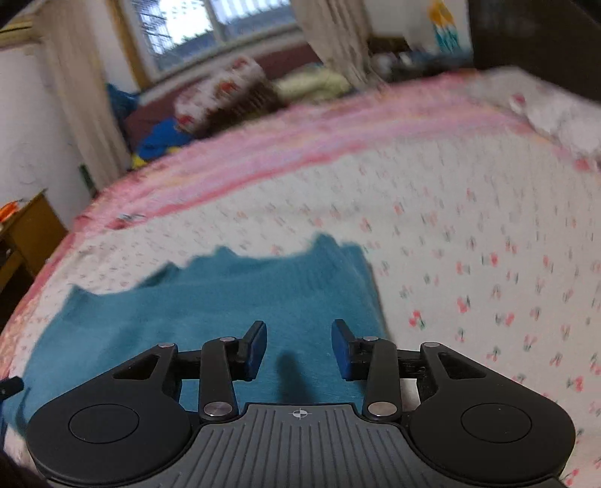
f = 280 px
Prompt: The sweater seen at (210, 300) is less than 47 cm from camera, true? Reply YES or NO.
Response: YES.

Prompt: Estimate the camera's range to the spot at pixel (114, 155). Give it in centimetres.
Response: 172.7 cm.

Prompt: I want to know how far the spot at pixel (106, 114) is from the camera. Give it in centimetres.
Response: 156.8 cm.

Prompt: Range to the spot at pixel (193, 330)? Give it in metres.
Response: 0.214 m.

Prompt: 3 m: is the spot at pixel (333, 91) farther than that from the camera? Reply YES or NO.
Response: NO.

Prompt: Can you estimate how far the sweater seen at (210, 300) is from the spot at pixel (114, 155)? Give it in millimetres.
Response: 2216 mm.

